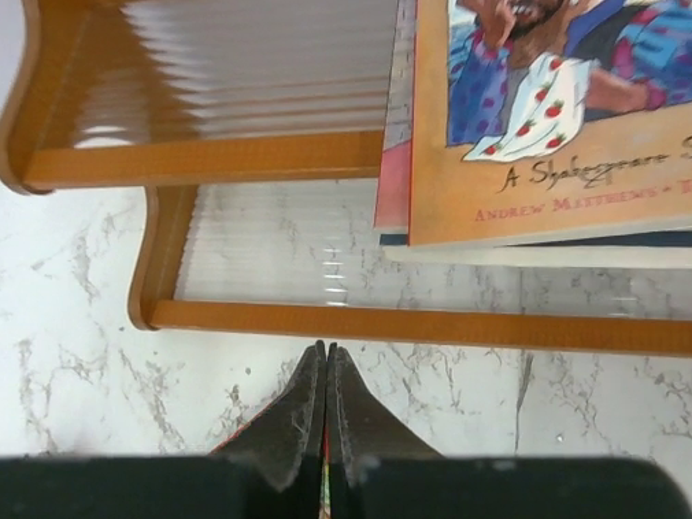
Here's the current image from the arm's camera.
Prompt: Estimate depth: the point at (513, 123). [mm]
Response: Its depth is about 188 millimetres.

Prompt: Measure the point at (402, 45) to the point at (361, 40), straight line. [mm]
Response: About 49 millimetres, straight-line.

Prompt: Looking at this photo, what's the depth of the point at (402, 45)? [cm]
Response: 22.6 centimetres from the camera.

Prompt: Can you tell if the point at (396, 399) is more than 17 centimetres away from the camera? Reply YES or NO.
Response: YES.

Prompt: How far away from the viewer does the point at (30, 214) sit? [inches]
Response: Its depth is about 19.4 inches.

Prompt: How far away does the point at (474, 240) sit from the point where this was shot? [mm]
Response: Around 176 millimetres.

